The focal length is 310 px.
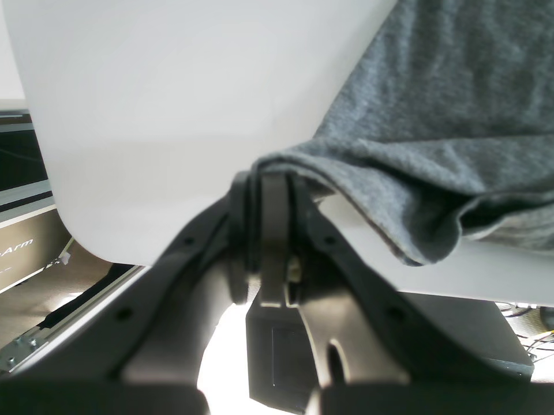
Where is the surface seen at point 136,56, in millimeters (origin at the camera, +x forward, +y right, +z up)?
(194, -89, 95)

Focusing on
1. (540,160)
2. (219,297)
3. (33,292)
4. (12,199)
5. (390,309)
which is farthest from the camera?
(33,292)

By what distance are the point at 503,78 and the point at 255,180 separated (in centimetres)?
12.8

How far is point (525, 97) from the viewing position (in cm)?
14.6

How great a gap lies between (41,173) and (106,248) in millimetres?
991

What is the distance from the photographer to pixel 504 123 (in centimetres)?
14.8

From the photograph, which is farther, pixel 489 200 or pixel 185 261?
pixel 489 200

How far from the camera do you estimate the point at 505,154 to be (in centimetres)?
13.9

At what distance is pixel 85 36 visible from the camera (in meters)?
0.200

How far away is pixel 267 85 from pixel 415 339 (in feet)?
0.510

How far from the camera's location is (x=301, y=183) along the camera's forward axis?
0.352 feet

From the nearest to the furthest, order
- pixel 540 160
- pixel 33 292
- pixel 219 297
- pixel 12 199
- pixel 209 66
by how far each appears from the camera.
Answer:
1. pixel 219 297
2. pixel 540 160
3. pixel 209 66
4. pixel 12 199
5. pixel 33 292

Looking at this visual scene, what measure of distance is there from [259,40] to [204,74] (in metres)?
0.038

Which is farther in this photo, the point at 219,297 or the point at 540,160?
the point at 540,160

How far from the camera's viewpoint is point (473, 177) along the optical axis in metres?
0.141

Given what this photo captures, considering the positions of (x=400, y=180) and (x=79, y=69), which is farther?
(x=79, y=69)

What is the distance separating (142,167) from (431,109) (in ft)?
0.597

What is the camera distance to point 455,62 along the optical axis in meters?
0.151

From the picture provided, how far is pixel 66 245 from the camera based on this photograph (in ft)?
4.646

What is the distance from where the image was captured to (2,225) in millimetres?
854

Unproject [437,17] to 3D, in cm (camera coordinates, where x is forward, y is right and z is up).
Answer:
(14.7, 7.4, 8.7)

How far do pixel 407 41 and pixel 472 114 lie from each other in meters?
0.047

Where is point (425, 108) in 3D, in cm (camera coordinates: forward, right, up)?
(15.9, 7.4, 4.9)
